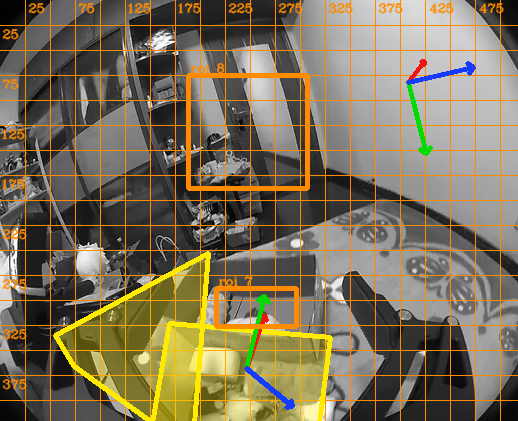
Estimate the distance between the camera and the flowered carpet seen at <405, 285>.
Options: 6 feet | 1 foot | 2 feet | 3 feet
1 foot

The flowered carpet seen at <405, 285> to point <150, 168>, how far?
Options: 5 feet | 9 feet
5 feet

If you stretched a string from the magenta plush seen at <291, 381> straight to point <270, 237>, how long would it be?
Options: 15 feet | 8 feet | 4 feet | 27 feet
4 feet

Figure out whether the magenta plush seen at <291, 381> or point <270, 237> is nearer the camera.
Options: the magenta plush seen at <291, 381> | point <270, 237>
the magenta plush seen at <291, 381>

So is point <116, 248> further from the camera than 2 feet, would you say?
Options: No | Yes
Yes

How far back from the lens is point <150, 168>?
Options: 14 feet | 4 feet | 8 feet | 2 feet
4 feet

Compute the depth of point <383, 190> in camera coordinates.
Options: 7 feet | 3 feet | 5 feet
5 feet

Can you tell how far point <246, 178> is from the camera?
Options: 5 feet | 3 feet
5 feet

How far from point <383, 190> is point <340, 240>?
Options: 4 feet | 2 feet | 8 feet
4 feet

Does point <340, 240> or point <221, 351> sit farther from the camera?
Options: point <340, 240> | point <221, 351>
point <340, 240>

